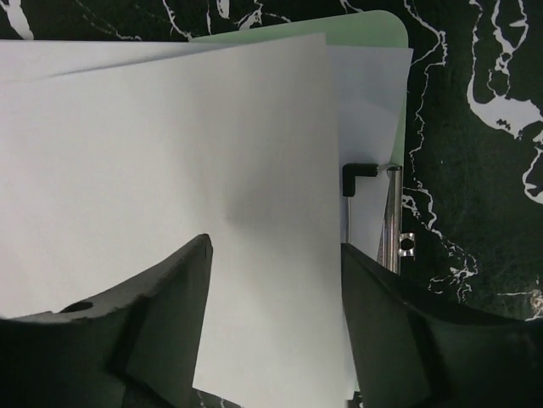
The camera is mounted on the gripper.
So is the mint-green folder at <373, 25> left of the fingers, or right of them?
Right.

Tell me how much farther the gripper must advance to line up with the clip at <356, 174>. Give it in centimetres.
Approximately 3.2 cm.

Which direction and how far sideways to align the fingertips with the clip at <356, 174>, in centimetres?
Right 4.1 cm.

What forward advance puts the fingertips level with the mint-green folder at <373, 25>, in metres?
Approximately 0.064 m.

